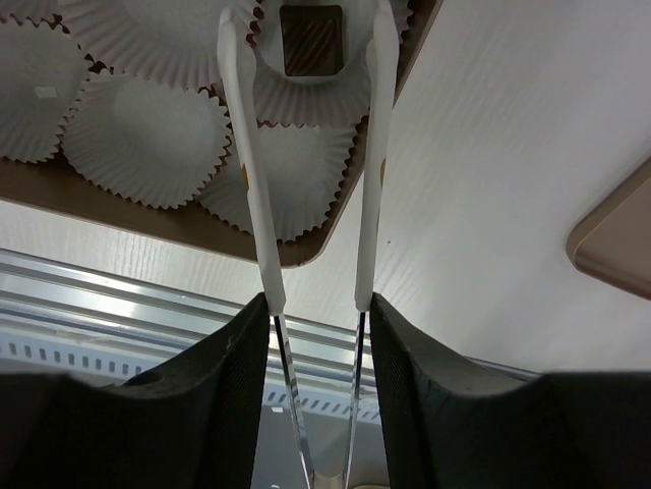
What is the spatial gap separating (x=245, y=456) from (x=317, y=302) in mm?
198

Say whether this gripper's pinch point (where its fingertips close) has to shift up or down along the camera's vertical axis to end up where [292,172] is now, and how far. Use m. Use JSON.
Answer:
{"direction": "up", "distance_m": 0.057}

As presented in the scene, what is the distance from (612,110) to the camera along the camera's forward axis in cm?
20.1

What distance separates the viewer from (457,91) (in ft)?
0.638

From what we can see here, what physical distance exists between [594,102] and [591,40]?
3.2cm

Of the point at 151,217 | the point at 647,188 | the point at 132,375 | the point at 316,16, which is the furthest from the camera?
the point at 132,375

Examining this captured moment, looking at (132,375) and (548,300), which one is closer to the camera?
(548,300)

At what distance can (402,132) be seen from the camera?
208 mm

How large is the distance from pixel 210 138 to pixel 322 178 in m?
0.057

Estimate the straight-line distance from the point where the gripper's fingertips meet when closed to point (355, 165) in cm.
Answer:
6.7

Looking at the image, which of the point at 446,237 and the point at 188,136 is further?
the point at 446,237

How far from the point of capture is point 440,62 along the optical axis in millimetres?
186

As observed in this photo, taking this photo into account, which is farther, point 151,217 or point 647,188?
point 647,188

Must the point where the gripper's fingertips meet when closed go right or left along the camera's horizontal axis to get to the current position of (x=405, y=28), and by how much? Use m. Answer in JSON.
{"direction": "right", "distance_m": 0.033}

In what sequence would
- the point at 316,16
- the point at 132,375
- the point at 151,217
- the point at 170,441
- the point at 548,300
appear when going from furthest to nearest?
the point at 132,375, the point at 548,300, the point at 151,217, the point at 316,16, the point at 170,441

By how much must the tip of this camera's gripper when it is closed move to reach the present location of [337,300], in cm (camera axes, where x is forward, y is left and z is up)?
(14.1, -1.1, -1.9)

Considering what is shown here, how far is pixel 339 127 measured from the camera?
0.568 ft

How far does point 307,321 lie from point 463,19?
0.716 feet

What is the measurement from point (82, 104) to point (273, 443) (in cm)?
38.5

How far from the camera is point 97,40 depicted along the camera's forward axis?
0.153 metres

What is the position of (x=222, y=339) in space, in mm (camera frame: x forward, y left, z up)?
(99, 25, -23)

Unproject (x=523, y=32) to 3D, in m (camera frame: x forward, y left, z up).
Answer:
(0.177, -0.090, 0.096)

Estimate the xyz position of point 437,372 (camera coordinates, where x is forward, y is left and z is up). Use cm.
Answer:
(7.7, -2.2, -2.4)

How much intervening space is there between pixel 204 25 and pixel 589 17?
16.9 centimetres

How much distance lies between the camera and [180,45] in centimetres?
16.8

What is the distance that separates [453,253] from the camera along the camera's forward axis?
10.34 inches

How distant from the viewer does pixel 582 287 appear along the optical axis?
0.285 metres
